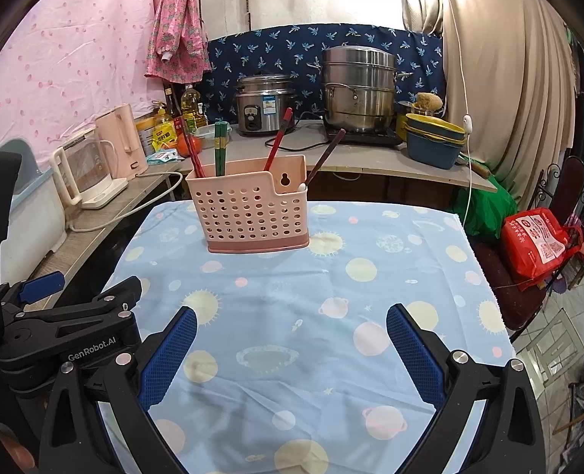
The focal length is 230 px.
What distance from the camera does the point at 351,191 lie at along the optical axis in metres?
0.78

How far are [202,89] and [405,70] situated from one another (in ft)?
3.44

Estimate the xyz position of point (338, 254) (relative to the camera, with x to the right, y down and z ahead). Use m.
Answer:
(0.078, 0.028, 0.389)

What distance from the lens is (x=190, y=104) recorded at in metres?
0.86

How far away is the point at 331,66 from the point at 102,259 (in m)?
0.96

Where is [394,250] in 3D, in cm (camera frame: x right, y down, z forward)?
(18.0, 2.3, 38.7)

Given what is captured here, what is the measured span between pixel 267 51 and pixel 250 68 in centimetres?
12.8

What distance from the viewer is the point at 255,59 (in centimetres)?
90.2

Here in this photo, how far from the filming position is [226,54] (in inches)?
35.12

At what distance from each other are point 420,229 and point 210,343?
0.43 m

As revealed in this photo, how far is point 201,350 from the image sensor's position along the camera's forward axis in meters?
0.26

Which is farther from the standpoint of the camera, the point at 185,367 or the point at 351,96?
the point at 351,96

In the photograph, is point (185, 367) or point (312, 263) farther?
point (312, 263)

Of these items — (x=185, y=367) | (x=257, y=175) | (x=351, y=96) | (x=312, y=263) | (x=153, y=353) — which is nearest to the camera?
(x=153, y=353)

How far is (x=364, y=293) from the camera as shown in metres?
0.32

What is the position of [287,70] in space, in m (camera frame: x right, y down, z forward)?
(-0.021, -0.809, 0.934)

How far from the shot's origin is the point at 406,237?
0.41 meters

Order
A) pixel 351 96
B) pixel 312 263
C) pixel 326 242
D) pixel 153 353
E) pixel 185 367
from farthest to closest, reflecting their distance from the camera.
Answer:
pixel 351 96, pixel 326 242, pixel 312 263, pixel 185 367, pixel 153 353

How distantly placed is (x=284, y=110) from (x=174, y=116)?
536 mm

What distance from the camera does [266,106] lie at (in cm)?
80.8

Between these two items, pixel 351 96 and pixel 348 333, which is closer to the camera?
pixel 348 333

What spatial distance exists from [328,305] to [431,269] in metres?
0.19

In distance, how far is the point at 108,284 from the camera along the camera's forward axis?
1.175ft
